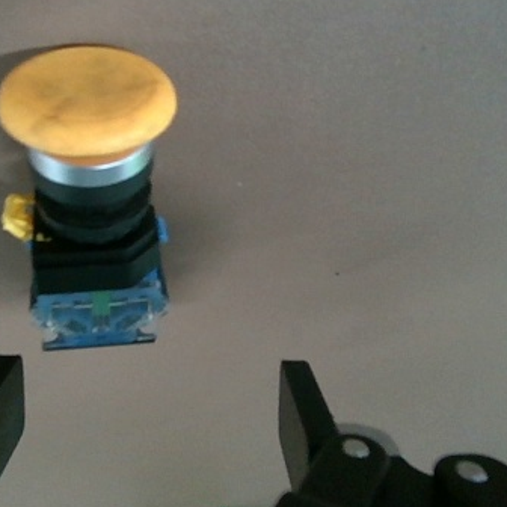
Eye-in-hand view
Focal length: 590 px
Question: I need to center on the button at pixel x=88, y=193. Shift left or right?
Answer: left

